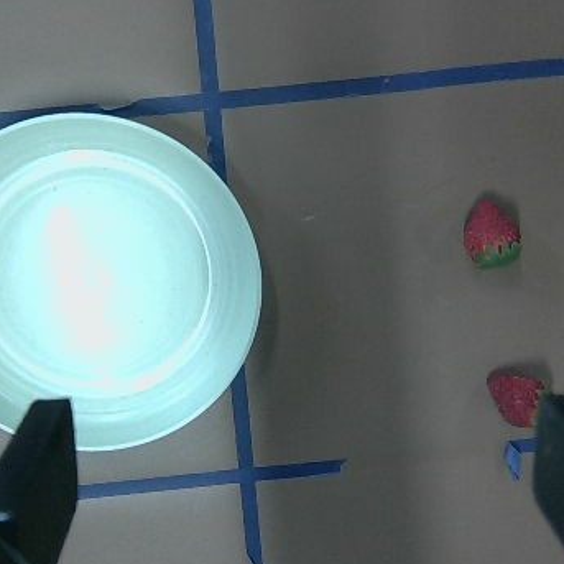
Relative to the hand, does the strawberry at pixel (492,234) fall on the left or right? right
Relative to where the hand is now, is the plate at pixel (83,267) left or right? left
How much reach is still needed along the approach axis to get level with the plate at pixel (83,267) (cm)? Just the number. 28.7
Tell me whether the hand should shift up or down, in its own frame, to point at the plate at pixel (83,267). down
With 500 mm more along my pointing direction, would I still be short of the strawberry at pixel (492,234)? No.
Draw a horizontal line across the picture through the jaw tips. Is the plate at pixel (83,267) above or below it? Above.
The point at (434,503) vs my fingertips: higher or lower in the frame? Lower.
